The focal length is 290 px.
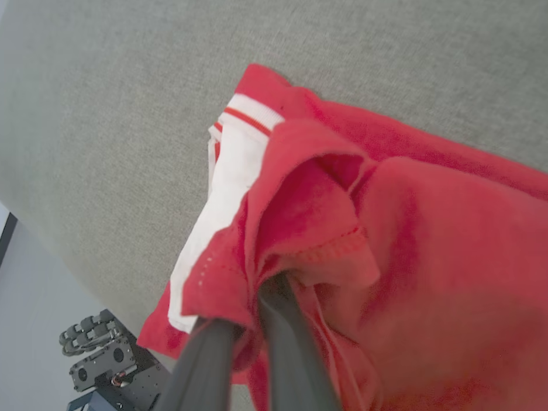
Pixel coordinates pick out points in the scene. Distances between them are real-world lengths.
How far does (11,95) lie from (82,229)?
0.197 metres

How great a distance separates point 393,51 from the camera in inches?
6.37

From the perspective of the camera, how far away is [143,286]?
215 millimetres

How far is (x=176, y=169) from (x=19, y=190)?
0.743ft

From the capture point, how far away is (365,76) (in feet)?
0.540

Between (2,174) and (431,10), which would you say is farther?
(2,174)

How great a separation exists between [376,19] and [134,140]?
7.30 inches

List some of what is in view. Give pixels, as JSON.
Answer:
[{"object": "garment", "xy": [458, 257]}]

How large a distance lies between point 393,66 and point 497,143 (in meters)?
0.064

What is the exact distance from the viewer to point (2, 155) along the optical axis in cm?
29.9

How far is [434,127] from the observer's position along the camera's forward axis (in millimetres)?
151

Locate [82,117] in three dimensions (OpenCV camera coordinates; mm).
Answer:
(-175, -80, 246)

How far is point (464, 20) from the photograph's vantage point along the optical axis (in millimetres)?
153

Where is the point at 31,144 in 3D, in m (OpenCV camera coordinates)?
(-0.253, -0.064, 0.275)

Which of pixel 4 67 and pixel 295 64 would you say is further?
pixel 4 67

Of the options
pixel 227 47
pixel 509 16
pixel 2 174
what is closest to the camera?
pixel 509 16

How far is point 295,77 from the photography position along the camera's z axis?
0.584 ft

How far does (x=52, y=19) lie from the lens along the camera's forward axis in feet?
0.910
